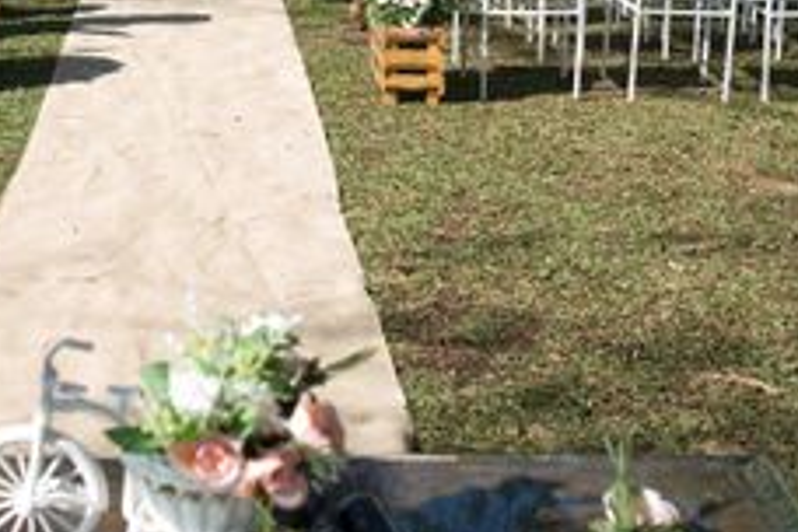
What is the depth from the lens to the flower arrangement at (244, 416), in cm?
278.3
